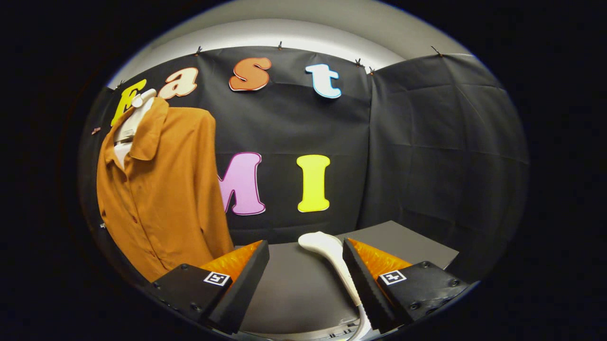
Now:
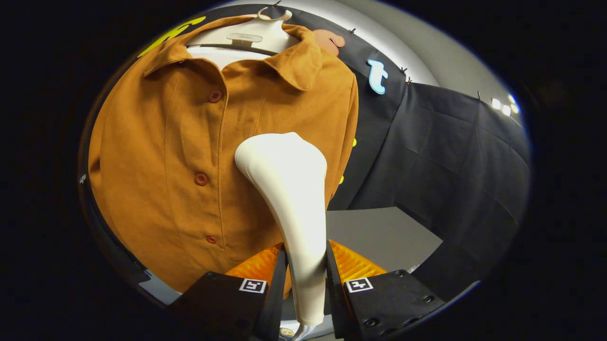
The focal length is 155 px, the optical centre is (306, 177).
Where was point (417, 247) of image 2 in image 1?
hidden
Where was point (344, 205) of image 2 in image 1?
[350, 227]
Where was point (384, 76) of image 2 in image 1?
[334, 77]
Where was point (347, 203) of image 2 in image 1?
[353, 226]
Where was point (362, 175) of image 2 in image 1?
[358, 190]
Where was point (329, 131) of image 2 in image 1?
[178, 178]
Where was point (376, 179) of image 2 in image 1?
[377, 189]
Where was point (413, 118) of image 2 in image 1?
[390, 108]
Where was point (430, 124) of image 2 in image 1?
[410, 106]
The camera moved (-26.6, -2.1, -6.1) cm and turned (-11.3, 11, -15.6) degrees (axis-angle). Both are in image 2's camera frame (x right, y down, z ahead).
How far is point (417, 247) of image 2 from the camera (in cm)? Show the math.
Same point in image 1: hidden, so can't triangulate
Depth by eye ≈ 33.5 cm
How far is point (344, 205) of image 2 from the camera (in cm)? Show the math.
Same point in image 1: (350, 227)
Lens distortion: too large to triangulate
Depth by eye ≈ 112.0 cm
